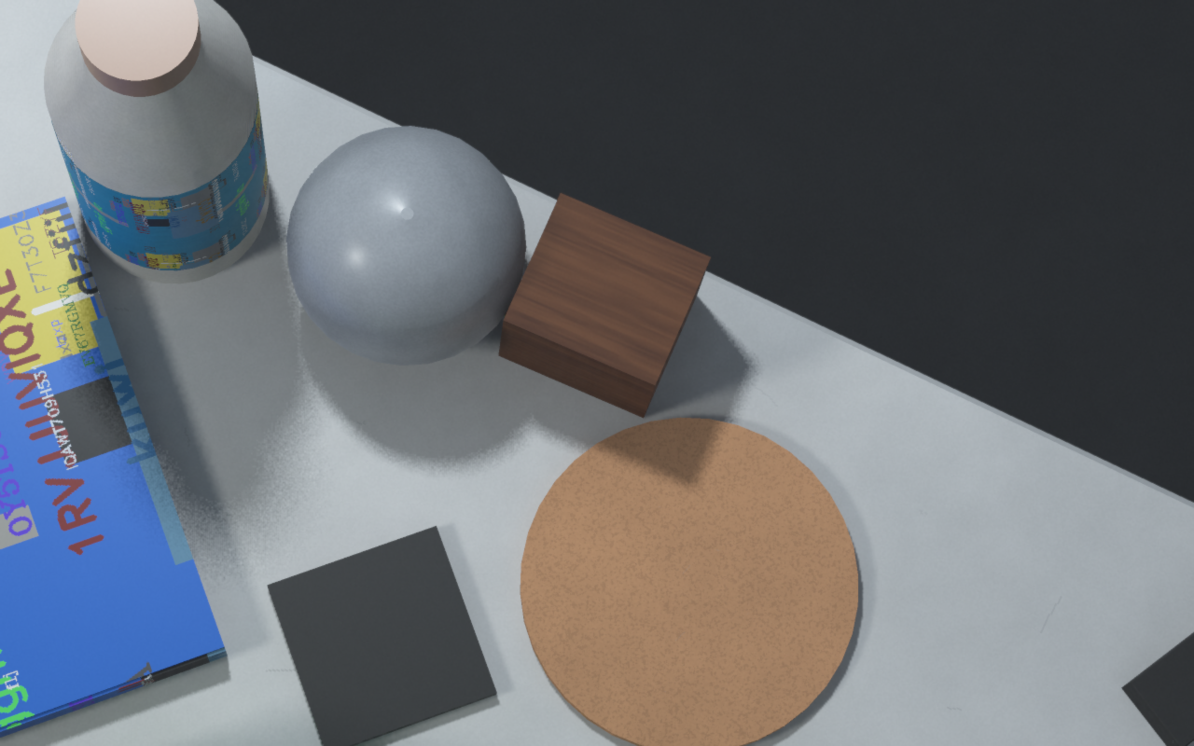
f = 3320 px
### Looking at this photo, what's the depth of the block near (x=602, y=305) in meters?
Maybe 0.914 m.

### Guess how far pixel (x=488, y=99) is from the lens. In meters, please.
1.711 m.

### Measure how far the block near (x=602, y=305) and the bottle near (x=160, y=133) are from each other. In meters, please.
I'd say 0.142 m.

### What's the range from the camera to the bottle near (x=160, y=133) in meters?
I'd say 0.837 m.

